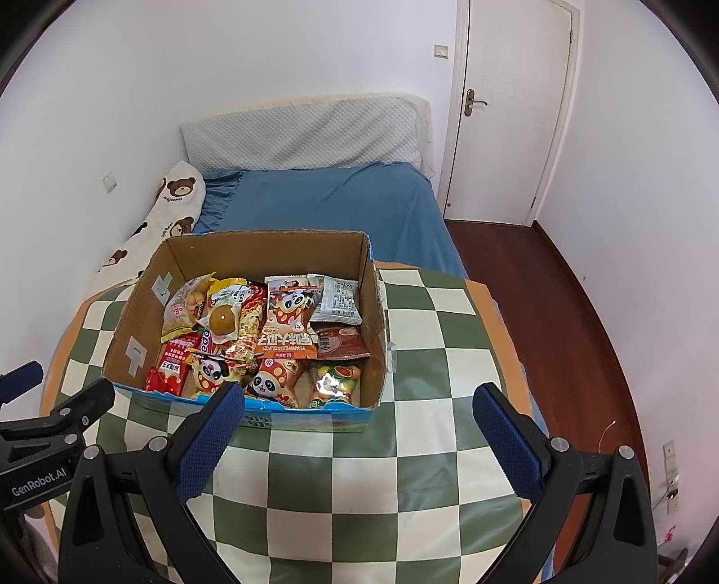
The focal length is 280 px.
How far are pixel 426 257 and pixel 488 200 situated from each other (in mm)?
1219

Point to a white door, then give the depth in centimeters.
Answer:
(512, 108), 119.1 centimeters

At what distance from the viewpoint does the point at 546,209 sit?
166.9cm

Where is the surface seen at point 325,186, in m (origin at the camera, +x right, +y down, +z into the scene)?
(-0.159, -0.571, 1.305)

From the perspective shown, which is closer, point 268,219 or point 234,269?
point 234,269

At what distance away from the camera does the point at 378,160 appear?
4.806 ft

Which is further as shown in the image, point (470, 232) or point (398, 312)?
point (470, 232)

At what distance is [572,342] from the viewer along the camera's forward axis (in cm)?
122.0

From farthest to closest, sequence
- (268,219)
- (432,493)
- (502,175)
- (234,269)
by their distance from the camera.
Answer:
(502,175), (268,219), (234,269), (432,493)

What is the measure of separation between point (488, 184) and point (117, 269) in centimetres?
217.4

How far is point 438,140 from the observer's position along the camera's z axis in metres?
1.437

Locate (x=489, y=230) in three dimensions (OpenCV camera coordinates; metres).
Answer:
(0.966, -0.519, 1.835)

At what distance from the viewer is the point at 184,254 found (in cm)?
38.3

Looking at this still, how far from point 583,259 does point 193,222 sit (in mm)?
2278

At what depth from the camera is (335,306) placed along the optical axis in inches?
14.97

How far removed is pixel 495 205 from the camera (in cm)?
179.0

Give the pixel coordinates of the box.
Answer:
[372,288]

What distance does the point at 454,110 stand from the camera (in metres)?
1.267

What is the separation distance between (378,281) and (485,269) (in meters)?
1.466
